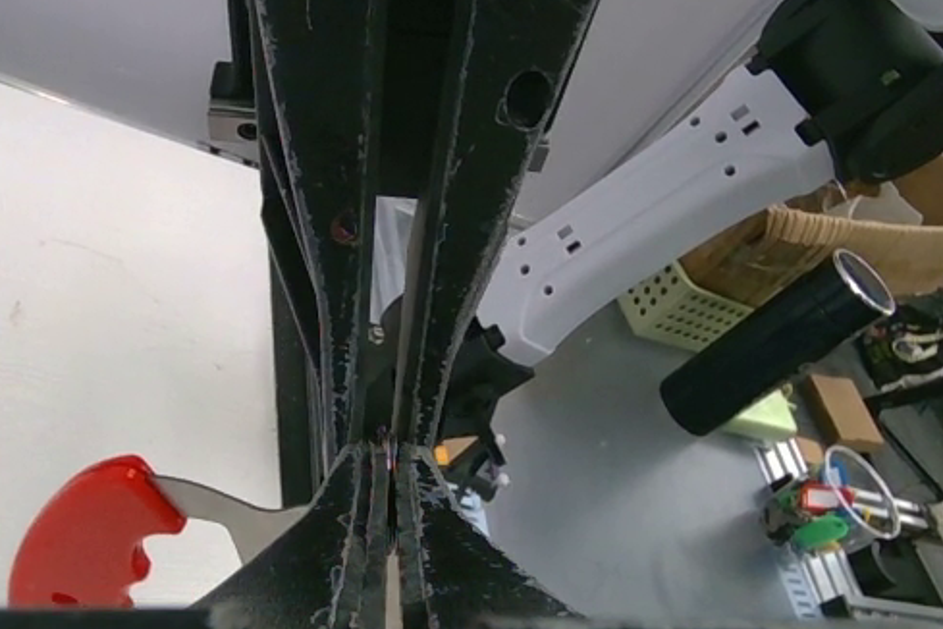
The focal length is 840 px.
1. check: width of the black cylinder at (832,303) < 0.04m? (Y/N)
N.
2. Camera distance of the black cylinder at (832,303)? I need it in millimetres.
708mm.
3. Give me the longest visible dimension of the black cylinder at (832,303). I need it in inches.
8.6in.
